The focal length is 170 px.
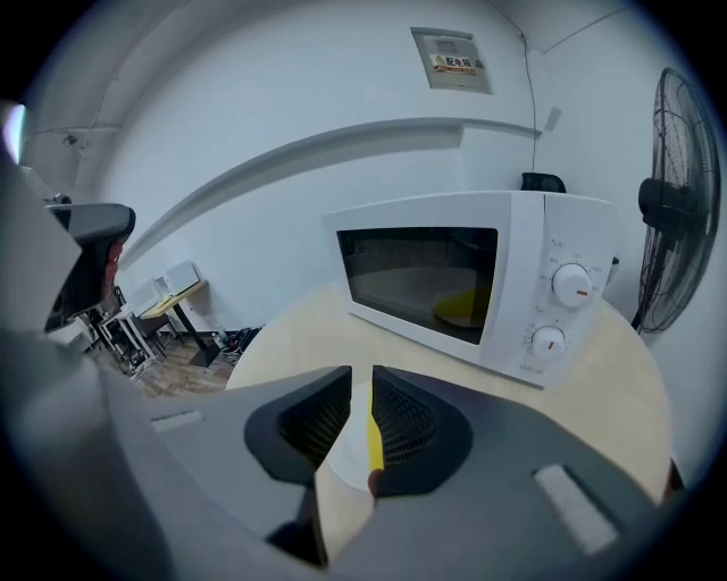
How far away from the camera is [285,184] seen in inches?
40.99

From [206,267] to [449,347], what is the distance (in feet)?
6.730

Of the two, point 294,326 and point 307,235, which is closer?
point 294,326

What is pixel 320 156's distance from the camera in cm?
95.9

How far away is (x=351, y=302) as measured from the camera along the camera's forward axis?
15.95 inches

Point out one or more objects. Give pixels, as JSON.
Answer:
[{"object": "cob", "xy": [375, 448]}]

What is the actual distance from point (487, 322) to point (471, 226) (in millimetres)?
123

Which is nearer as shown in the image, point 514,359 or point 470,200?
point 470,200

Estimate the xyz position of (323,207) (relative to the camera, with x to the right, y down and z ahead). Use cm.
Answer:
(-27.7, -54.2, 110.7)

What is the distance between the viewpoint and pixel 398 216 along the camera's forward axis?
0.220 metres

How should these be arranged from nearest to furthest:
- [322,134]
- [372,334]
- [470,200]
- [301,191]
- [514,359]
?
[470,200]
[514,359]
[372,334]
[322,134]
[301,191]

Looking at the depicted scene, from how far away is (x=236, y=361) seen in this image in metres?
1.268

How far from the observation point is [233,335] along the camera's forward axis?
159.2 centimetres

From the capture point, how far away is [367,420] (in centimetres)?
19.7

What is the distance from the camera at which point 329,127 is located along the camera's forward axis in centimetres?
75.8

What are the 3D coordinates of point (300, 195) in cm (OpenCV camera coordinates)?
(-43.8, -62.6, 107.7)

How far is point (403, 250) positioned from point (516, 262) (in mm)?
145

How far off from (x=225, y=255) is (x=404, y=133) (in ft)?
5.642
